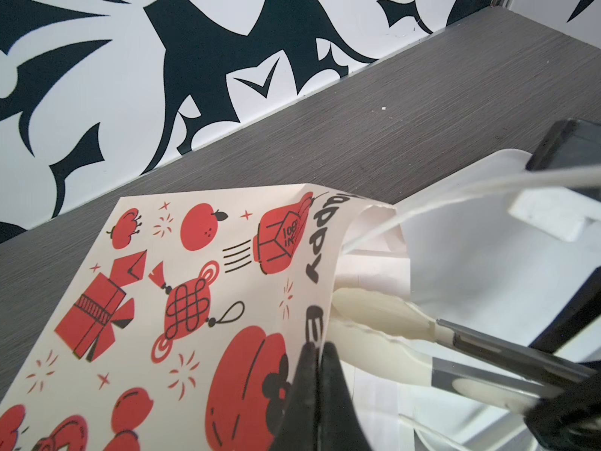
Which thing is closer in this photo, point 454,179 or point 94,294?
point 94,294

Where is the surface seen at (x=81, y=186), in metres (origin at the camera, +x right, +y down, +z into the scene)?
(-0.354, -0.061, 0.429)

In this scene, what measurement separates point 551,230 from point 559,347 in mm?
93

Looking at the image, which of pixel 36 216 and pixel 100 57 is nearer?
pixel 100 57

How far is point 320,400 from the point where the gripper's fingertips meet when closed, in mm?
23

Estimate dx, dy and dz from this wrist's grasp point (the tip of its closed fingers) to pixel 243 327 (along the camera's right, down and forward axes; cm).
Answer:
(-3.8, 0.7, 5.3)

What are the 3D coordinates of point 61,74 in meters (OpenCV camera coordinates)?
(-0.296, -0.176, 0.325)

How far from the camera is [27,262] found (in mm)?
381

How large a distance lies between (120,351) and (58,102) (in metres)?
0.337

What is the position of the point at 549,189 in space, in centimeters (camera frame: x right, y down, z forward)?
(10.9, -1.5, 10.2)

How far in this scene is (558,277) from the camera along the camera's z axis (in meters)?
0.255

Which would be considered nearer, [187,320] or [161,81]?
[187,320]

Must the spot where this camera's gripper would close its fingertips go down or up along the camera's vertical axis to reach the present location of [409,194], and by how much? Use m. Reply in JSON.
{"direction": "up", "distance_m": 0.088}

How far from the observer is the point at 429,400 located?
0.231m

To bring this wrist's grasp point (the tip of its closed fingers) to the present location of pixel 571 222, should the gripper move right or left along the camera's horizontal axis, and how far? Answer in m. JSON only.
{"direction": "right", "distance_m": 0.112}

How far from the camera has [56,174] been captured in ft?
1.316

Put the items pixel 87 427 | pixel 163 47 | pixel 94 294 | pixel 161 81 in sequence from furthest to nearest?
1. pixel 161 81
2. pixel 163 47
3. pixel 94 294
4. pixel 87 427

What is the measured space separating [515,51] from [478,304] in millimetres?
475

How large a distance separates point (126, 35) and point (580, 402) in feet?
1.671

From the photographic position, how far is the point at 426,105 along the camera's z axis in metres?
0.406

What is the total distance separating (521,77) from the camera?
403 millimetres

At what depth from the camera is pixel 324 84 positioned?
1.628 feet

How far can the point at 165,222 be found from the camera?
0.226 meters

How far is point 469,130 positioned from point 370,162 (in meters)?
0.162

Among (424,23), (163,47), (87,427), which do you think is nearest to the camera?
(87,427)

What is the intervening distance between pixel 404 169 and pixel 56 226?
0.525 m

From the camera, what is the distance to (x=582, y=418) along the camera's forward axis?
113mm
